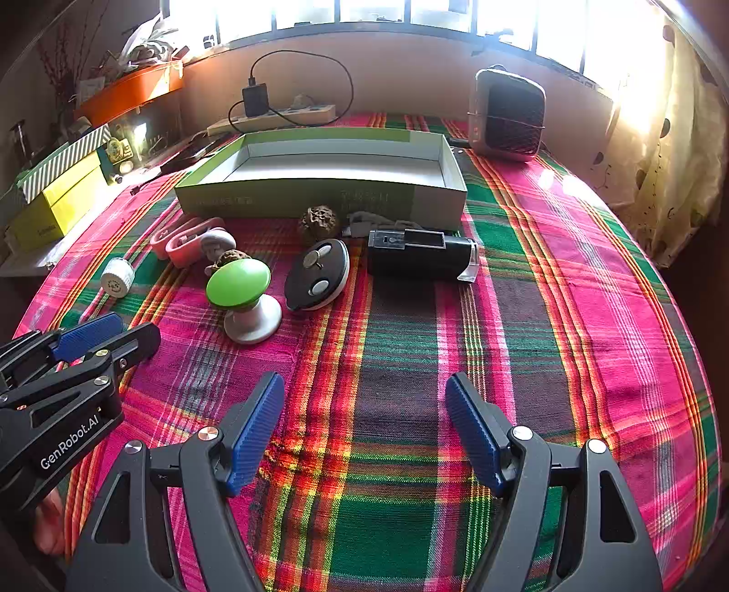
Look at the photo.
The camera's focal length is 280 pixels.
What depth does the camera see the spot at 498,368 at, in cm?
12.6cm
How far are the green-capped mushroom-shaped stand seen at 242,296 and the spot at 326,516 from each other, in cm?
9.9cm
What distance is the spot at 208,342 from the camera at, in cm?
13.5cm
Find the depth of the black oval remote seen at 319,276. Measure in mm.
141mm
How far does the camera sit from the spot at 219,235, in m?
0.159m
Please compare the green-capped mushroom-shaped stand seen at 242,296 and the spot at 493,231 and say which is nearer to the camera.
the green-capped mushroom-shaped stand seen at 242,296
